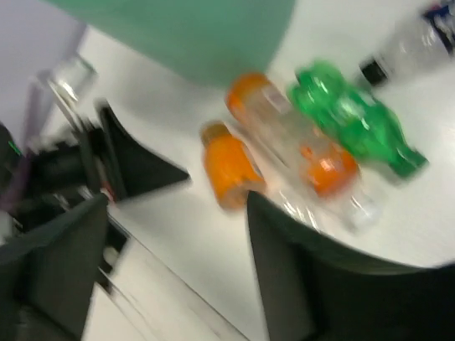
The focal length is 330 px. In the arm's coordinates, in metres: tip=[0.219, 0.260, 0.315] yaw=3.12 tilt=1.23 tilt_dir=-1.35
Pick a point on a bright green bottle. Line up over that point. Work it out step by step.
Bright green bottle: pixel (343, 111)
Where the gripper would land: (327, 229)
Gap right in the picture ~ 0.045 m
Gap up in the picture ~ 0.111 m
Picture right, in the arm's axes = (cos(yaw), sin(yaw)) = (cos(3.12), sin(3.12)) = (-1.000, 0.022)
Picture up, in the arm's axes = (-sin(yaw), cos(yaw)) = (-0.022, -1.000)
Move = gap right * picture right + gap up * picture up = 0.045 * (-1.000, 0.022) + 0.111 * (-0.022, -1.000) = (-0.047, -0.110) m
Goal = tip + move = (0.219, 0.260) + (-0.047, -0.110) = (0.172, 0.150) m
Distance to move = sqrt((-0.047)**2 + (-0.110)**2) = 0.120 m
Already lined up (within 0.02 m)? 0.120 >= 0.02, so no
